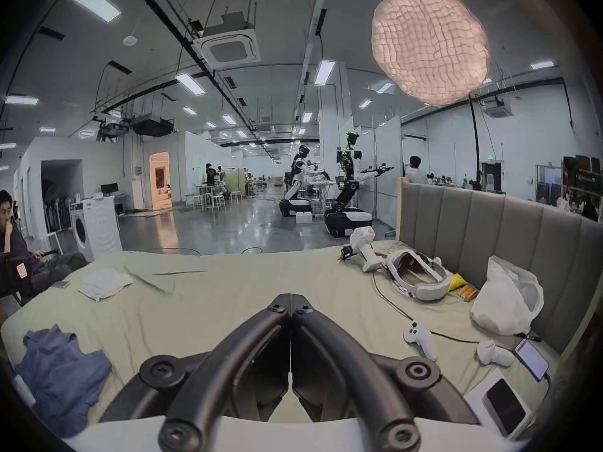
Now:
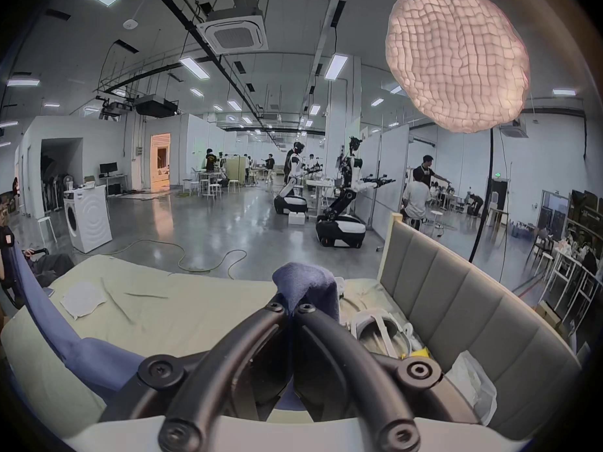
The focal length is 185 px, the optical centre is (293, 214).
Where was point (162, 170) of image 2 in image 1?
[161, 190]
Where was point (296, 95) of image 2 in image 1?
[287, 106]
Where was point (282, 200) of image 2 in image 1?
[287, 202]
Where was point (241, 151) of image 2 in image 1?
[238, 165]
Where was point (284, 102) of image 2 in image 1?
[275, 114]
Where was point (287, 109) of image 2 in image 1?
[278, 120]
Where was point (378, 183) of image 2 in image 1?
[378, 172]
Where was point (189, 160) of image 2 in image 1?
[189, 176]
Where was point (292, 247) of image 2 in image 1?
[305, 242]
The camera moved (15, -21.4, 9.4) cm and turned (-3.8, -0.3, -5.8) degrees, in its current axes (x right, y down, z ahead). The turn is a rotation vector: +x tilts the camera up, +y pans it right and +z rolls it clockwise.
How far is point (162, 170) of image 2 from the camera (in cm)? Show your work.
Same point in image 1: (161, 190)
Lens distortion: too large to triangulate
Depth by eye ≈ 590.2 cm
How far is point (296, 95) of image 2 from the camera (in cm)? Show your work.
Same point in image 1: (287, 106)
Lens distortion: too large to triangulate
Depth by eye ≈ 616.1 cm
